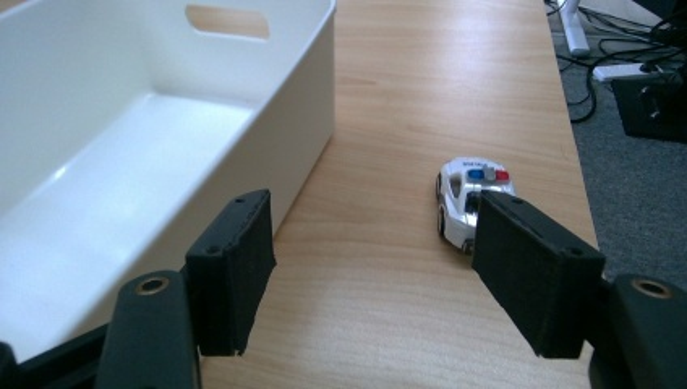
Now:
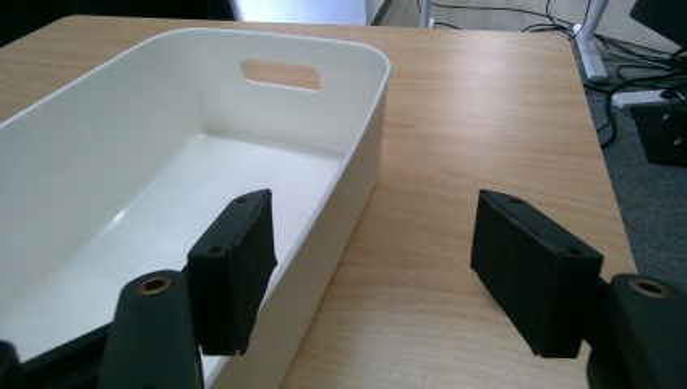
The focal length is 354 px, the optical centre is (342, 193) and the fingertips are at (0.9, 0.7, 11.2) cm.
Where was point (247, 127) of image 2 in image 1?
[197, 83]
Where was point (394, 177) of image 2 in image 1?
[350, 133]
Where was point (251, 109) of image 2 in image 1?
[200, 63]
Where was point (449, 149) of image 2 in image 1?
[411, 105]
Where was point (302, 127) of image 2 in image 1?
[254, 82]
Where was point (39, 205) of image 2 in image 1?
out of view
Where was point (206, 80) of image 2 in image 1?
[149, 31]
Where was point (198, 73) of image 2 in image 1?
[140, 23]
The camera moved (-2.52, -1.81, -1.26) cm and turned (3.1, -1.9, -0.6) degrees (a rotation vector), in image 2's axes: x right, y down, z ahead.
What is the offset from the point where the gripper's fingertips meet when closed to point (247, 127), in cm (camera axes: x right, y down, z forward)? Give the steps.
In image 1: (197, 83)
Lens distortion: small
Without the rotation = (197, 83) rotated by (-3.1, 1.9, 0.6) degrees = (214, 104)
Shift in x = 214 - 247 = -33 px
Pixels from centre = 214 - 342 = -128 px
Depth = (focal length * move right - pixels from centre * move ahead) / shift = (354 * (-2.52) - (-128) * (-1.26)) / (-33) = (-892.08 - 161.28) / (-33) = -1053.36 / (-33) = 31.9 cm
Right of the camera = (x - centre x) * depth / focal length = (247 - 342) * 31.9 / 354 = -8.6 cm
Down from the camera = (y - centre y) * depth / focal length = (127 - 193) * 31.9 / 354 = -5.9 cm
From the fingertips = (right, down, depth) - fingertips = (-8.6, -5.9, 31.9) - (0.9, 0.7, 11.2) = (-9.5, -6.6, 20.7) cm
Between the fingers? no
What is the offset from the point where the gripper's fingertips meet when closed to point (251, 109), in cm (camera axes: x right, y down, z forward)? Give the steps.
In image 1: (200, 63)
Lens distortion: small
Without the rotation = (200, 63) rotated by (-3.1, 1.9, 0.6) degrees = (217, 84)
Shift in x = 217 - 251 = -34 px
Pixels from centre = 217 - 342 = -125 px
Depth = (focal length * move right - pixels from centre * move ahead) / shift = (354 * (-2.52) - (-125) * (-1.26)) / (-34) = (-892.08 - 157.5) / (-34) = -1049.58 / (-34) = 30.9 cm
Right of the camera = (x - centre x) * depth / focal length = (251 - 342) * 30.9 / 354 = -7.9 cm
Down from the camera = (y - centre y) * depth / focal length = (109 - 193) * 30.9 / 354 = -7.3 cm
From the fingertips = (right, down, depth) - fingertips = (-7.9, -7.3, 30.9) - (0.9, 0.7, 11.2) = (-8.8, -8.0, 19.7) cm
Between the fingers? no
